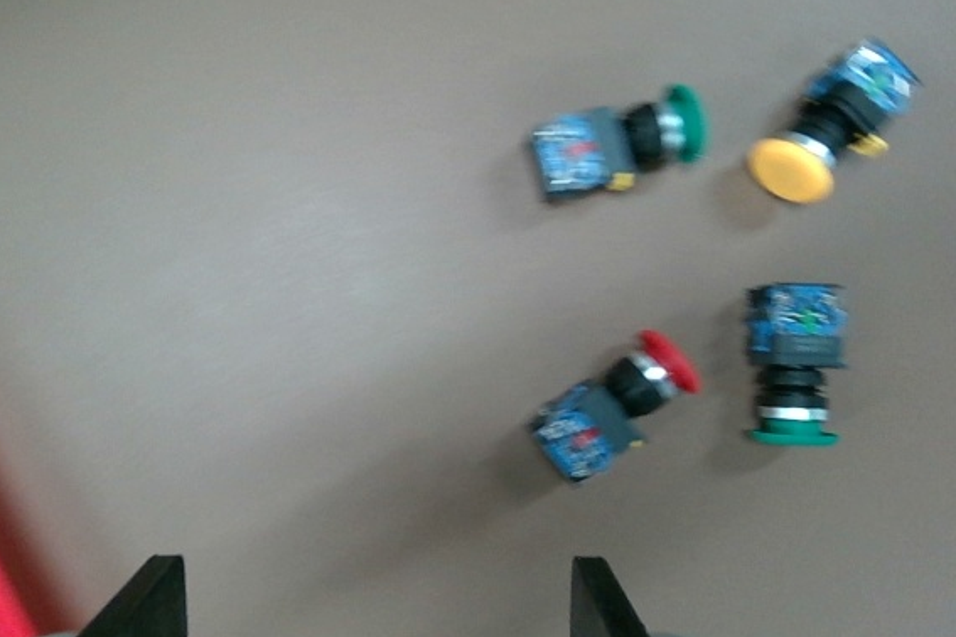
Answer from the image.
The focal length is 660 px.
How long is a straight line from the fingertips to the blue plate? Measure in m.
This image doesn't seem to have a blue plate in it.

how far forward along the tool axis is the yellow button relative to the finger tips
Measure in m.
0.158 m.

